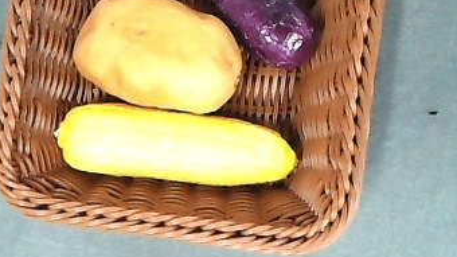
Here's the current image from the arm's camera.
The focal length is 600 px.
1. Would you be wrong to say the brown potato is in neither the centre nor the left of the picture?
yes
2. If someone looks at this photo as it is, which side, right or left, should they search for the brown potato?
left
